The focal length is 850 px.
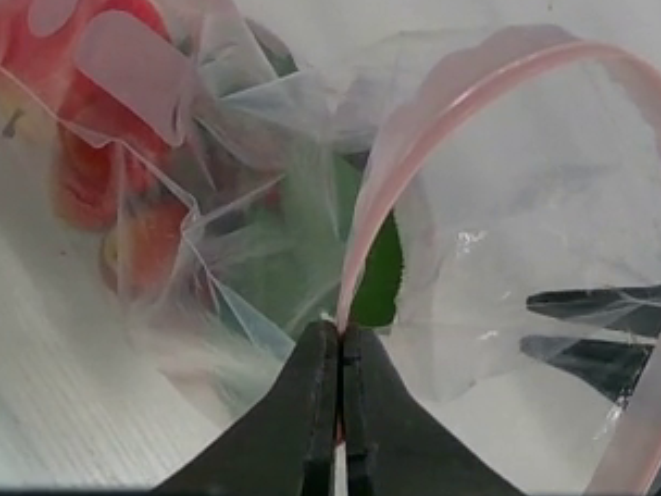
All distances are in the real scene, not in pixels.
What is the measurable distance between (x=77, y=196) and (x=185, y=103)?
3.50 inches

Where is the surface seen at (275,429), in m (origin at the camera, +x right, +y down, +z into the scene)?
(-0.006, 0.020, 0.095)

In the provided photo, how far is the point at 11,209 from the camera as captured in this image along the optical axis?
1.270 feet

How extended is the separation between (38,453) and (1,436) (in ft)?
0.059

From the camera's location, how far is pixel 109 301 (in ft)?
1.323

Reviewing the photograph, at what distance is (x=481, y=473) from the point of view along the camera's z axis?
8.3 cm

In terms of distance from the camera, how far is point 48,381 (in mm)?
387

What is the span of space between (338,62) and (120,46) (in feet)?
0.529

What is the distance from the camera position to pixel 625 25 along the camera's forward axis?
0.597 metres

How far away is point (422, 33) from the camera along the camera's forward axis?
0.502 meters

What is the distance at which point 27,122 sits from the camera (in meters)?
0.385

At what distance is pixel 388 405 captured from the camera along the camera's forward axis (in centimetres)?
10.3

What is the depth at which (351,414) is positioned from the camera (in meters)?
0.103

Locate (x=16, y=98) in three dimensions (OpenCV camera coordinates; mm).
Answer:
(-139, -66, 377)

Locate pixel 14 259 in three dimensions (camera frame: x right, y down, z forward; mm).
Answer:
(-142, 5, 385)
